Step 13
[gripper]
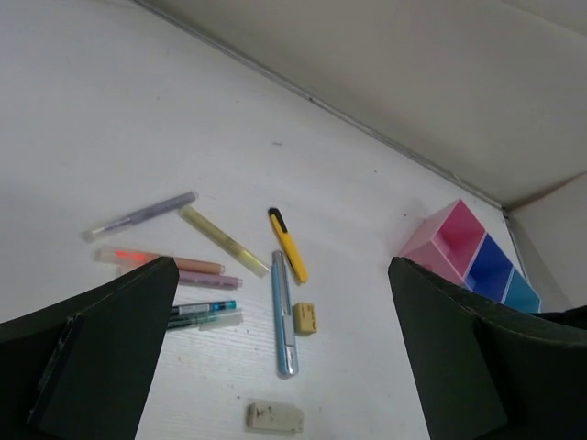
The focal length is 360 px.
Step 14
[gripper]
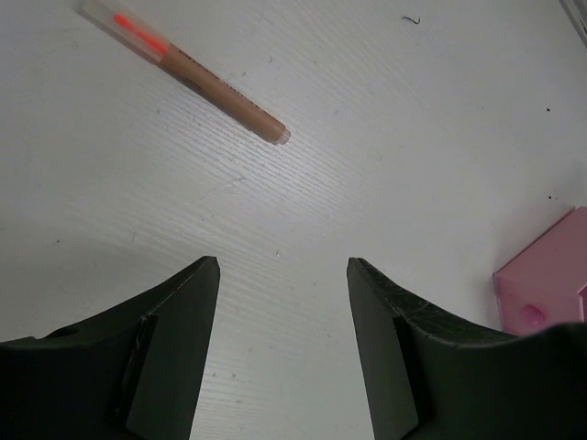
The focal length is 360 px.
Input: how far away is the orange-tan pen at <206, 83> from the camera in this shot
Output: Along the camera's viewing axis, the orange-tan pen at <206, 83> is 0.190 meters out.
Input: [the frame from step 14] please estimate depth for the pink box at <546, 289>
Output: The pink box at <546, 289> sits 0.314 meters from the camera.
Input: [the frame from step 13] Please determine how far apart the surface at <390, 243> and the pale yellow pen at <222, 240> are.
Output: The direct distance between the surface at <390, 243> and the pale yellow pen at <222, 240> works out to 0.288 meters.
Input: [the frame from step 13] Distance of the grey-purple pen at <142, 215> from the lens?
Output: The z-distance from the camera to the grey-purple pen at <142, 215> is 0.355 meters.
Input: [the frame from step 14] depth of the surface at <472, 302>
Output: The camera sees the surface at <472, 302> at a depth of 0.346 meters.
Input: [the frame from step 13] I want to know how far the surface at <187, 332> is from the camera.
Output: The surface at <187, 332> sits 0.334 meters from the camera.
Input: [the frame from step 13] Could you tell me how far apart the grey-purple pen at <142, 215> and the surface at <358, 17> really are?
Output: The distance from the grey-purple pen at <142, 215> to the surface at <358, 17> is 0.437 meters.
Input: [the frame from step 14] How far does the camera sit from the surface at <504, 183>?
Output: The surface at <504, 183> lies at roughly 0.345 meters from the camera.
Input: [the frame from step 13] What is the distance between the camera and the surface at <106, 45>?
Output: The surface at <106, 45> has a depth from the camera of 0.439 meters.
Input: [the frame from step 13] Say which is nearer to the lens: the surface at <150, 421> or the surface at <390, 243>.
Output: Of the two, the surface at <150, 421> and the surface at <390, 243>, the one nearest the camera is the surface at <150, 421>.
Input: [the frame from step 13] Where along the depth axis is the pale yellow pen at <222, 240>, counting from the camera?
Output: The camera is separated from the pale yellow pen at <222, 240> by 0.393 meters.
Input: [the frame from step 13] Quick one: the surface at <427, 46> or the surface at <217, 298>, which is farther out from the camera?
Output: Of the surface at <217, 298> and the surface at <427, 46>, the one sitting further away is the surface at <427, 46>.
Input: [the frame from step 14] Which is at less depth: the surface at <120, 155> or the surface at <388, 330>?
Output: Out of the surface at <120, 155> and the surface at <388, 330>, closest to the camera is the surface at <388, 330>.
